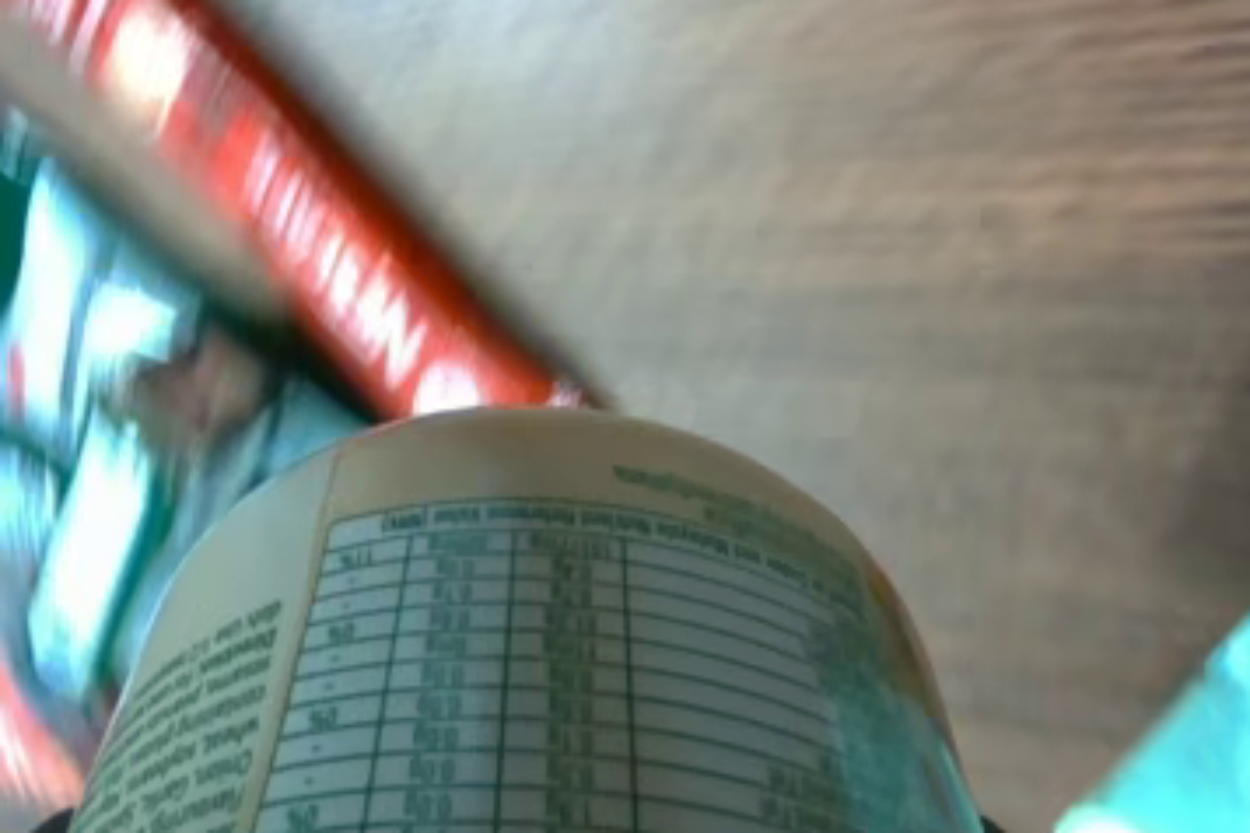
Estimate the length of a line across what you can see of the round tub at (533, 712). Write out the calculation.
Actual size ≈ 6.0 cm
Opposite edges: (106, 745), (950, 745)
Apparent size = 950 - 106 = 844 px
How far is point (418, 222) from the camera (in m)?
0.21
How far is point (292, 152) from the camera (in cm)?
20.4
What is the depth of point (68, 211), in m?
0.24
